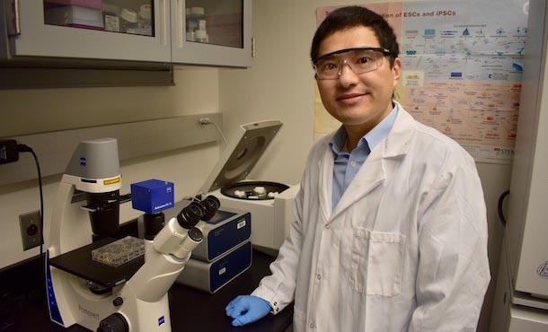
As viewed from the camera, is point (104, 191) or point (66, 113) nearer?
point (104, 191)

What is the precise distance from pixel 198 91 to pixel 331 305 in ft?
4.24

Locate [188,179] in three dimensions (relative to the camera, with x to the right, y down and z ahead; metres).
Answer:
(-0.42, 0.06, 2.01)

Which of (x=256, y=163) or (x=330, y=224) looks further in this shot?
(x=256, y=163)

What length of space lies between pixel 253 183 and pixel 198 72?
642mm

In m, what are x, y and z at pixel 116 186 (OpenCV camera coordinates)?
(-0.40, 0.05, 1.04)

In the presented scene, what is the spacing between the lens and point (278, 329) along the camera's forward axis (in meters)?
1.17

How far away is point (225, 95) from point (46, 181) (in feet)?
3.36

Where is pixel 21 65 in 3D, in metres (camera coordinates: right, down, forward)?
(-0.74, -0.30, 1.20)

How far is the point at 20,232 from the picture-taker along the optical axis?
4.28 feet

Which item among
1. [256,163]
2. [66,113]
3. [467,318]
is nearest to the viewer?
[467,318]

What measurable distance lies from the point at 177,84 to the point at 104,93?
1.31ft

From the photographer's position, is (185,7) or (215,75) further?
(215,75)

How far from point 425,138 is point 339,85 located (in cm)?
26

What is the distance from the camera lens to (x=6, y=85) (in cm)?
118

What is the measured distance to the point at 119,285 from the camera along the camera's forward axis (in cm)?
102

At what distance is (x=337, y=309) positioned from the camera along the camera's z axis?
3.56 ft

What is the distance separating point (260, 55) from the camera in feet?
6.66

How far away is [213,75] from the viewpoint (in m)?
2.12

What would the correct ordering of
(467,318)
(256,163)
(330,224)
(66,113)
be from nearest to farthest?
(467,318), (330,224), (66,113), (256,163)

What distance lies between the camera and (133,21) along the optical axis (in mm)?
1146

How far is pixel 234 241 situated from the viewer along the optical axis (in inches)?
54.6

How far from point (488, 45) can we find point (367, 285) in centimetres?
113
